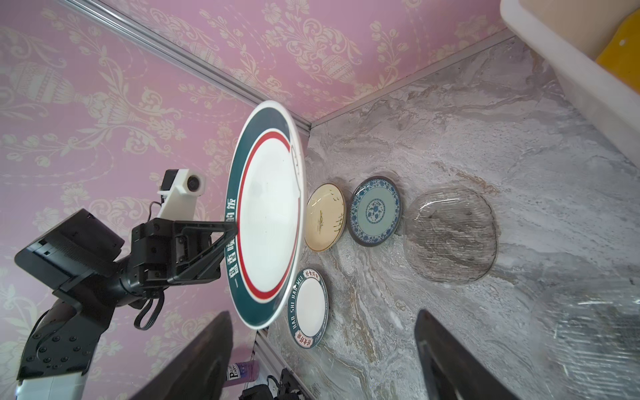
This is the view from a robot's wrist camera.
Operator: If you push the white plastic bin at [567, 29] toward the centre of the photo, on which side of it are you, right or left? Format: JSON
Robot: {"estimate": "right"}
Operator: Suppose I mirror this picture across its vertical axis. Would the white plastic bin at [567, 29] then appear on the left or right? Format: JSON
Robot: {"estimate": "left"}
